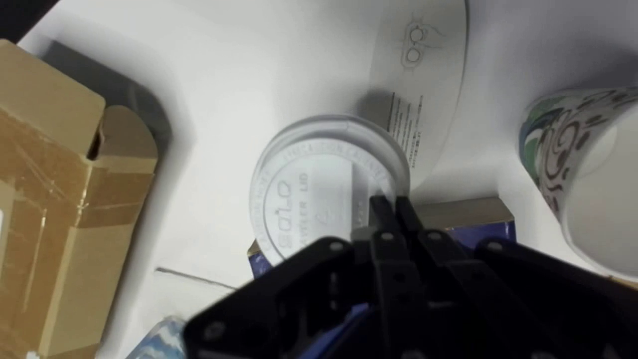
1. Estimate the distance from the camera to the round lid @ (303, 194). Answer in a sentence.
Its depth is about 0.186m.
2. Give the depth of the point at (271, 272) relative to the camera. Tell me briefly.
Around 0.107m.
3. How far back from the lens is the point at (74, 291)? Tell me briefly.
Around 0.291m.
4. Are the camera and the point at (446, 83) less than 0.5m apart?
yep
